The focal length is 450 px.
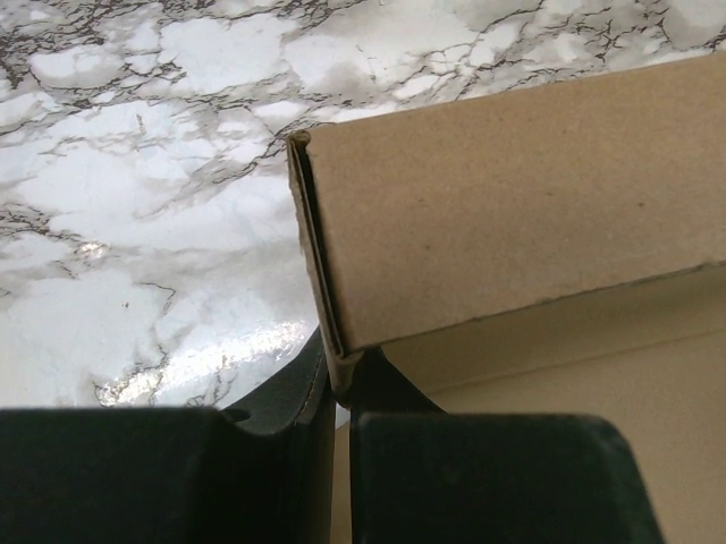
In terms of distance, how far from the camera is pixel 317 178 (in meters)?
0.084

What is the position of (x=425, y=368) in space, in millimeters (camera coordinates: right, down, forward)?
(24, 37, 178)

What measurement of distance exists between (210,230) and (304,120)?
6.7 centimetres

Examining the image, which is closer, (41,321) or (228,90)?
(41,321)

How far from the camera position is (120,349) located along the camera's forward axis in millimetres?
179

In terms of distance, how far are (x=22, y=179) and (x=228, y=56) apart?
10.7 centimetres

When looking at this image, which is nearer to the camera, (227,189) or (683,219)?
(683,219)

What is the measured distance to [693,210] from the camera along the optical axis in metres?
0.083

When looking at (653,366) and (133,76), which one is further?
(133,76)

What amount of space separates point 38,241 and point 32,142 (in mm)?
47

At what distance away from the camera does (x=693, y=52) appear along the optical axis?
0.231 m

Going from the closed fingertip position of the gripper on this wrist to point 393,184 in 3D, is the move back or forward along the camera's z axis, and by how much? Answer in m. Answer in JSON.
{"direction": "back", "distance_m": 0.066}

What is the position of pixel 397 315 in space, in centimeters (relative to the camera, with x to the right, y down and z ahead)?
(0.5, 0.7, 7.7)

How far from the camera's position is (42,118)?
197 mm

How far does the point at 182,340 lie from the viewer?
182 millimetres

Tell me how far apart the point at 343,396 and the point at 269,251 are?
0.113 m

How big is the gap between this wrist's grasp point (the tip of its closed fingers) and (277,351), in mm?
47

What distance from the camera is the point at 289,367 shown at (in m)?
0.103

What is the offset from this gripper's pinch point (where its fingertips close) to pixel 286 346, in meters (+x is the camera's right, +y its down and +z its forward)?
(-0.027, 0.010, 0.035)

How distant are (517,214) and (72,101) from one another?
211 mm

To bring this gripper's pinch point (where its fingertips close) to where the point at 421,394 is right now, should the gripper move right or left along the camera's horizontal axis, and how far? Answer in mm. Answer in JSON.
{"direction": "right", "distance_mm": 17}

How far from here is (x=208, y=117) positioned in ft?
0.666

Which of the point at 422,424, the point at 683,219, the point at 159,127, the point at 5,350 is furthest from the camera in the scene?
the point at 159,127

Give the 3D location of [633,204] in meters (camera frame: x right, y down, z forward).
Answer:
(0.050, -0.014, 0.082)

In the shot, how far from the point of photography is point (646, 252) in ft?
0.261

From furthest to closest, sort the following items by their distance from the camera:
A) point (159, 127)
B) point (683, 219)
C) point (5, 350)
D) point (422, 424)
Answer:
point (159, 127) → point (5, 350) → point (683, 219) → point (422, 424)

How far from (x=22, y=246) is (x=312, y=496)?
0.613 feet
